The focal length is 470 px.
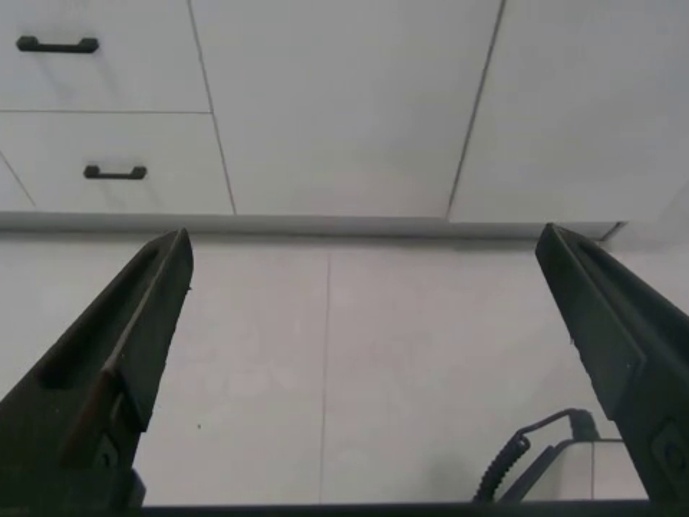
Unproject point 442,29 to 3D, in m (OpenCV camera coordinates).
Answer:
(0.125, -0.292, 0.604)

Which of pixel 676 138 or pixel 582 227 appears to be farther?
pixel 582 227

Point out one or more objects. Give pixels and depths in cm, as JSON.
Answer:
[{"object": "drawers", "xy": [91, 129], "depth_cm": 71.6}]

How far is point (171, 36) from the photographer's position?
60.5 cm

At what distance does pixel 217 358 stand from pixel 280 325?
121mm

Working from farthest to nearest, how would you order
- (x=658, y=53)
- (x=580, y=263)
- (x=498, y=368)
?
(x=498, y=368) > (x=658, y=53) > (x=580, y=263)

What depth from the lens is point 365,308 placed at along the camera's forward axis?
861 mm

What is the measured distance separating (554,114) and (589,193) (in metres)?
0.193

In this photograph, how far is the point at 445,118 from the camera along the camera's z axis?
2.317 feet

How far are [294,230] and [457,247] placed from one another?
332mm

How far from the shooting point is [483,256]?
95.2 cm

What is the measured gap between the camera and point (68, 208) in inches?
33.24

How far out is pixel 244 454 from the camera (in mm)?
683

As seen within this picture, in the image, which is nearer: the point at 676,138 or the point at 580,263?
the point at 580,263

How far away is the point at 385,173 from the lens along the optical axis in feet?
2.578

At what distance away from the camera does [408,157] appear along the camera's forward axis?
30.02 inches

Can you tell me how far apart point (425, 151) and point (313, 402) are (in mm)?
436

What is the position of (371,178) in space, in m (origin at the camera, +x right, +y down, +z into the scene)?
(0.044, -0.134, 0.797)
